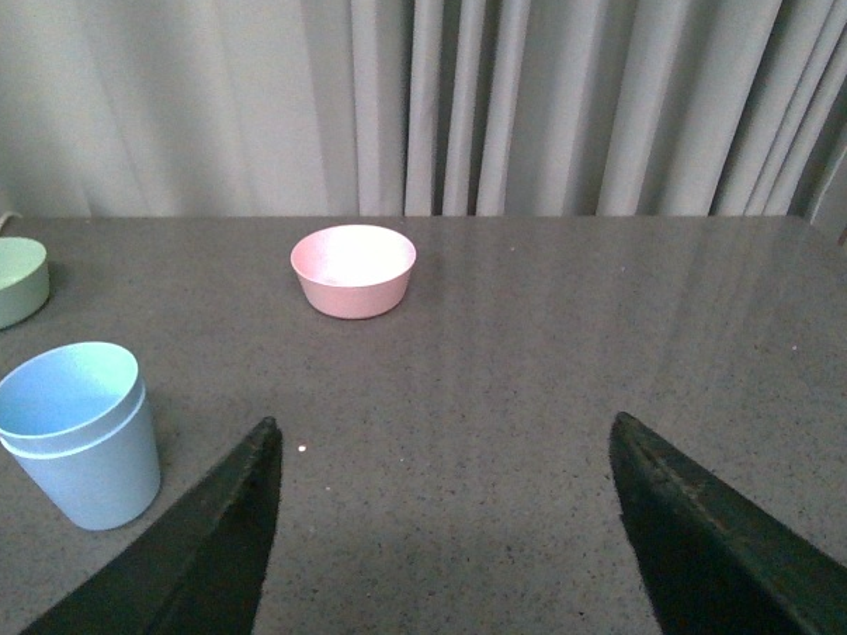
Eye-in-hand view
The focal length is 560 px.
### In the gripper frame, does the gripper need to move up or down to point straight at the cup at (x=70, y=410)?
Shift down.

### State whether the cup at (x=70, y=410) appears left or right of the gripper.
Left, judging by the image.

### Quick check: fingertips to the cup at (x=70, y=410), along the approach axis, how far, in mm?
Approximately 192 mm.

